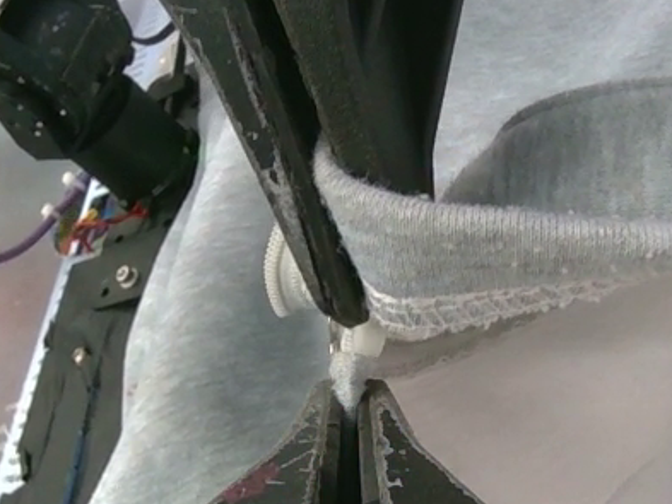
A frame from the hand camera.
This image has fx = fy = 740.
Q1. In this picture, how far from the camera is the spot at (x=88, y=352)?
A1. 43.9 cm.

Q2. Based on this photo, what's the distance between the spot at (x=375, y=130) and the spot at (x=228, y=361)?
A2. 20.6 cm.

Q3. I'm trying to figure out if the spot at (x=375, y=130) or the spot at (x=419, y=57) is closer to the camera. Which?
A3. The spot at (x=375, y=130).

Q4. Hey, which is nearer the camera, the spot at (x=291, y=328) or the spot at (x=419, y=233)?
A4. The spot at (x=419, y=233).

